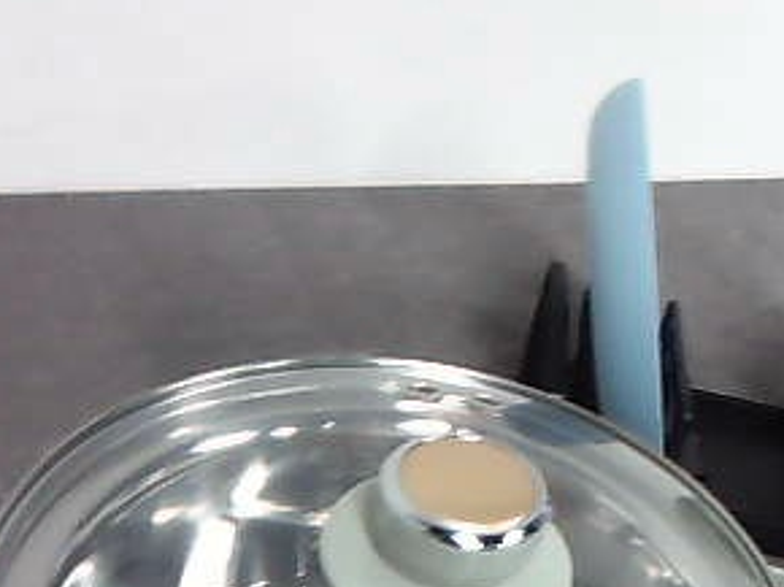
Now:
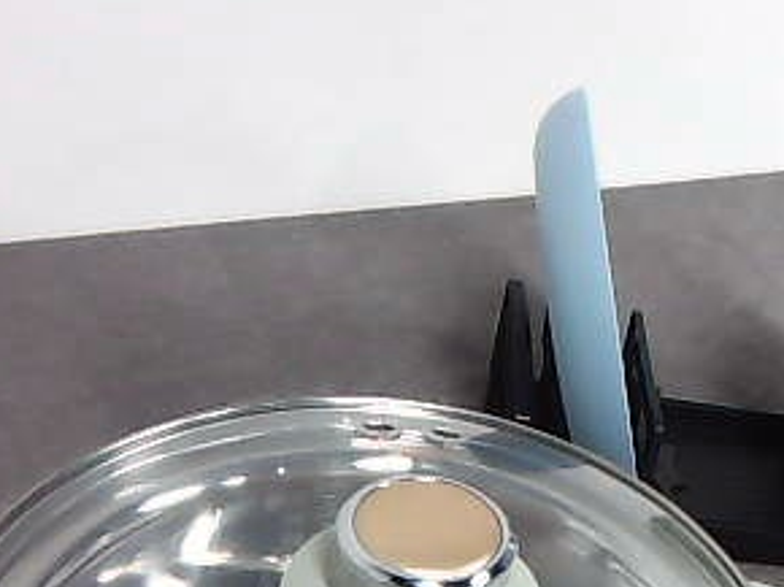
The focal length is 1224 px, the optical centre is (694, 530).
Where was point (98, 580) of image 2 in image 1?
[147, 514]
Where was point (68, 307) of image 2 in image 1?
[119, 258]
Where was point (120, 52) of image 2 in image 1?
[186, 14]
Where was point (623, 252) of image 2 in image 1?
[663, 244]
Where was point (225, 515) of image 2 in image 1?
[271, 463]
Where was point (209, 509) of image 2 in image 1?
[256, 456]
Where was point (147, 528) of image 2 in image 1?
[197, 468]
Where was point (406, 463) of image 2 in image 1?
[445, 428]
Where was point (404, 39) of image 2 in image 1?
[462, 20]
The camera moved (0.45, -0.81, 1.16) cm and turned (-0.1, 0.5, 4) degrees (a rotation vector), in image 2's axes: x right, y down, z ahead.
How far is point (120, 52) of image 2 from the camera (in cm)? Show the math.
In image 1: (186, 14)
Lens distortion: small
With the camera's turn undone = (186, 14) rotated by (0.1, -0.5, -4) degrees = (138, 47)
Disparity in x = 138 - 120 = 18 px
Pixels from centre = 138 - 694 = -556 px
Depth = (focal length · move right - pixels from centre · move ahead) / disparity = (1224 · 0.45 - (-556) · 1.16) / 18 = (550.8 - (-644.96)) / 18 = 1195.76 / 18 = 66.4 cm
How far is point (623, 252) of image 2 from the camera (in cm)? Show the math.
In image 1: (663, 244)
Lens distortion: small
With the camera's turn undone = (663, 244) rotated by (0.1, -0.5, -4) degrees = (632, 245)
Disparity in x = 632 - 623 = 9 px, too small to triangulate
Depth by eye ≈ 86.9 cm
